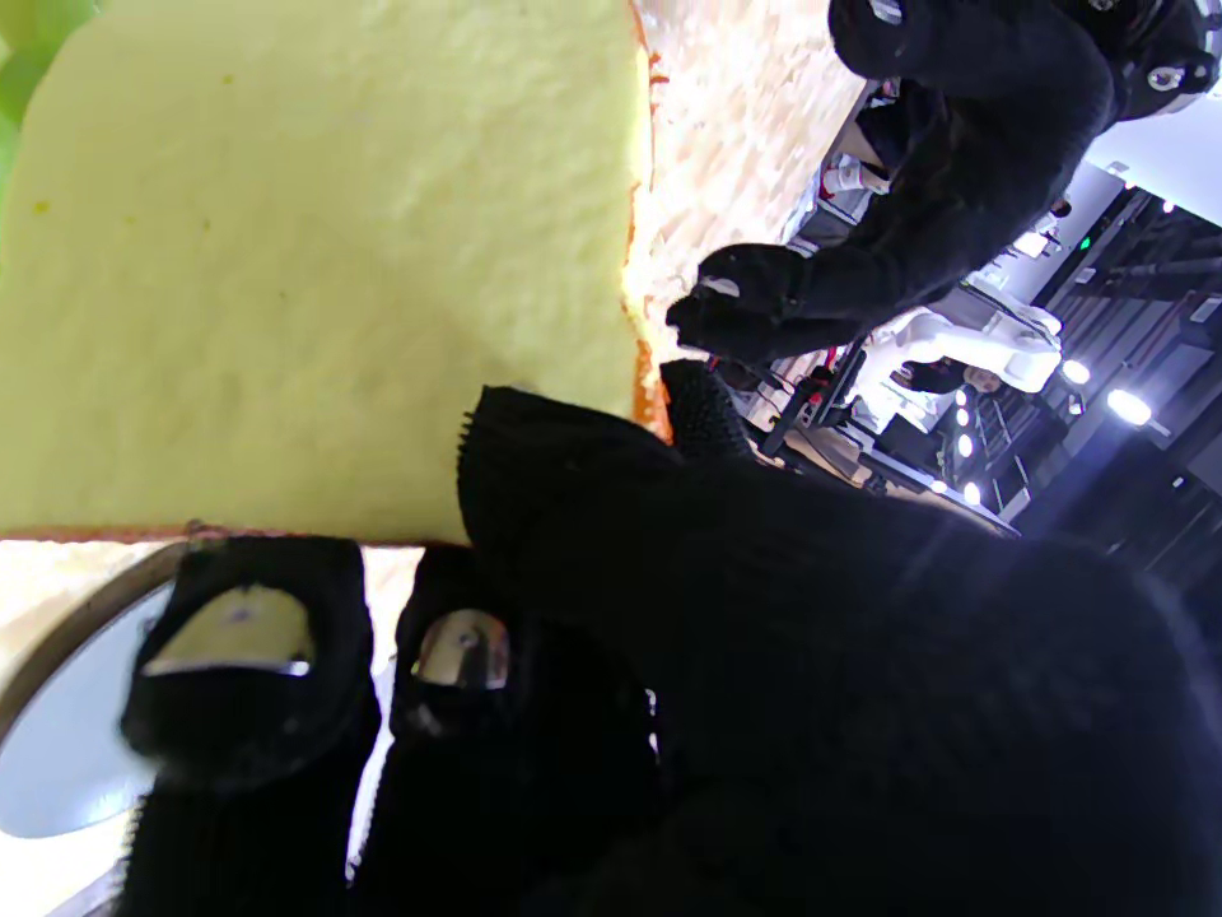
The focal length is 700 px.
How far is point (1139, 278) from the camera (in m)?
4.362
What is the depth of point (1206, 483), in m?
3.395
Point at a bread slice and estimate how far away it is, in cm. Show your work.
Position in the image: (322, 182)
Edge pixels: (1, 271), (621, 271)
Size in pixels = 621 - 1 = 620 px
Real size ~ 8.9 cm
Distance = focal length * real size / size in pixels = 700 * 8.9 / 620 = 10.0 cm
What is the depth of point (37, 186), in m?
0.103
